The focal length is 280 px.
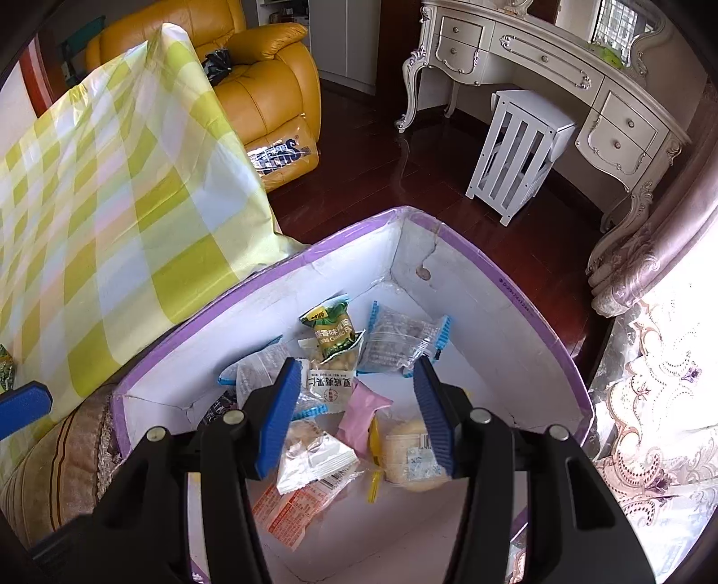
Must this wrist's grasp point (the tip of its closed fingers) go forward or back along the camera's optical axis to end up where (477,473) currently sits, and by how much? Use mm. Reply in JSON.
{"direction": "back", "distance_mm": 77}

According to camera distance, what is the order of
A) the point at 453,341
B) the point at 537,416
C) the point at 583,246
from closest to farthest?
1. the point at 537,416
2. the point at 453,341
3. the point at 583,246

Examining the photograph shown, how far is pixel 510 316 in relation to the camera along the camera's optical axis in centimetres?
20.2

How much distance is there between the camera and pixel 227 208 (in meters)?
0.184

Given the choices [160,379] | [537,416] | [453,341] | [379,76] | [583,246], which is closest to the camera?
[160,379]

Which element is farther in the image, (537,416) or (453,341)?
(453,341)

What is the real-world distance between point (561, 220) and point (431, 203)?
702mm

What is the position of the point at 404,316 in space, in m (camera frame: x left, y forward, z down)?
(-0.045, 0.263, 0.020)

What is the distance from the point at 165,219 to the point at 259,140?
78.8 centimetres

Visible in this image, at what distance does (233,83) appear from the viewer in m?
0.674

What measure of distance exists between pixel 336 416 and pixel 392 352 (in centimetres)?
7.9

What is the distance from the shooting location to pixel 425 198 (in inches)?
41.47

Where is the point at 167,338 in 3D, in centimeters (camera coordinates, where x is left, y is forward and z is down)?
(13.6, 16.3, 3.0)

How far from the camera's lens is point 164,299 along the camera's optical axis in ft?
0.503

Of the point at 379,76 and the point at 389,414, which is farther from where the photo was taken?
the point at 379,76

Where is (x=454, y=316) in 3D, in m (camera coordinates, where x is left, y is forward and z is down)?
(-0.097, 0.267, 0.020)

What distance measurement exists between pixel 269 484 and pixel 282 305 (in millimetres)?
156

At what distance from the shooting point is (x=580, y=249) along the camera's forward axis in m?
0.977

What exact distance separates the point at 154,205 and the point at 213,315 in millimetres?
127

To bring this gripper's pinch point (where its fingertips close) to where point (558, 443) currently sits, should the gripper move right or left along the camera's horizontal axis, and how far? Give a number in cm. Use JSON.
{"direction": "right", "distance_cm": 5.7}

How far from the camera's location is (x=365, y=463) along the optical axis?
0.218 m

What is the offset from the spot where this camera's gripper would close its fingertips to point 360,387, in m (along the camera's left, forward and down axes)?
(-0.001, 0.098, 0.041)

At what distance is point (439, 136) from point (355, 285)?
1.420 metres

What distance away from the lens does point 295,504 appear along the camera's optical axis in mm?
169

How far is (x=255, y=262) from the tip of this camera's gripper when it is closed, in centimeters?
10.4

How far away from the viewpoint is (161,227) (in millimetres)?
181

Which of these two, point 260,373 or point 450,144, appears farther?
point 450,144
